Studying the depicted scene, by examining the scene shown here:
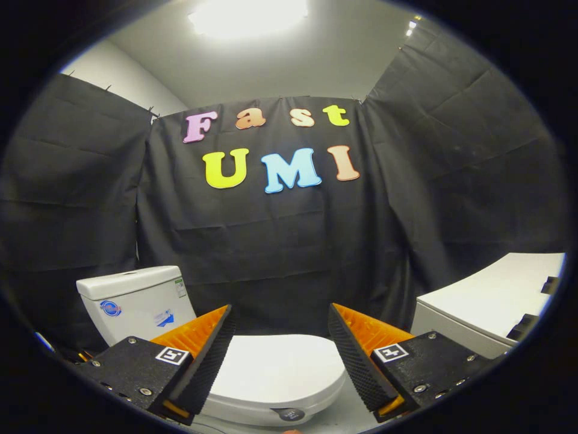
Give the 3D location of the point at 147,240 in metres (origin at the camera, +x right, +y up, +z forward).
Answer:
(-0.866, -0.154, 0.982)

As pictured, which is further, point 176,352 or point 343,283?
point 343,283

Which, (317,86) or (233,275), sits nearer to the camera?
(233,275)

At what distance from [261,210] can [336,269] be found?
0.618 meters

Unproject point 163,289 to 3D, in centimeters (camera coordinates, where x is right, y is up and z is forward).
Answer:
(-36.5, -23.9, 45.4)

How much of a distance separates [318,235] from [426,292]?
73.5 centimetres

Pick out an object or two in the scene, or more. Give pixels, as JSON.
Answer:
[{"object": "lid", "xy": [279, 371]}]

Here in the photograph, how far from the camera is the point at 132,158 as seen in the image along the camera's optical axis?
1.030 meters

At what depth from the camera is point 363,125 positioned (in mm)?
1406

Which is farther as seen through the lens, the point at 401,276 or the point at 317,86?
the point at 317,86

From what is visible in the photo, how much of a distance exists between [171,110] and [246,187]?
7.330 feet

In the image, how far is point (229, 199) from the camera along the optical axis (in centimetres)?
119.3

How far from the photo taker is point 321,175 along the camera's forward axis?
51.07 inches

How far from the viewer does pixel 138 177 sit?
1.069m

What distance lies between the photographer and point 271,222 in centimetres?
118.0

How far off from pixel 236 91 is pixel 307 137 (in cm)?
203.7

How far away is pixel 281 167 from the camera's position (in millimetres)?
1306

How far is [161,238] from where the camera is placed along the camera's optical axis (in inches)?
40.64
